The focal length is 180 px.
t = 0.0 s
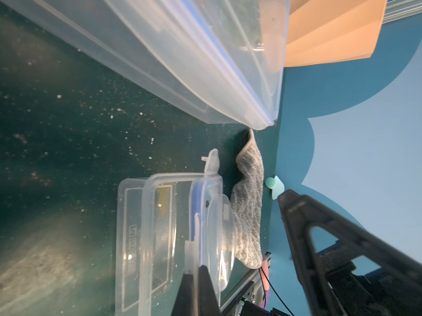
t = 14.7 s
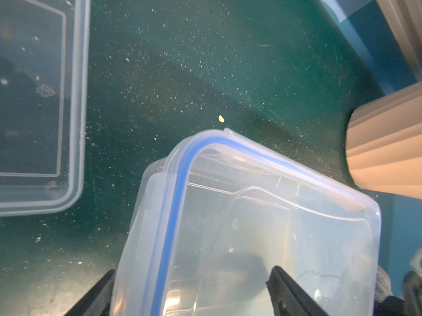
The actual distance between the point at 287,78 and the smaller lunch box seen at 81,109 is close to 24.4 centimeters.
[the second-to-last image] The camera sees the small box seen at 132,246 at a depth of 14.8 centimeters.
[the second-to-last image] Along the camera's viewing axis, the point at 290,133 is 63.5 centimeters out.
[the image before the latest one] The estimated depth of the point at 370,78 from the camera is 56.4 centimeters.
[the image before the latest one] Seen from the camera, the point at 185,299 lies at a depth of 6.6 centimeters.
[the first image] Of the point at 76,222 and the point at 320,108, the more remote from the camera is the point at 320,108.
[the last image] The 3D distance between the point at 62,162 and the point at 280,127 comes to 23.4 centimeters.
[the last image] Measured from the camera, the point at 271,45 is 23.9 centimeters away.
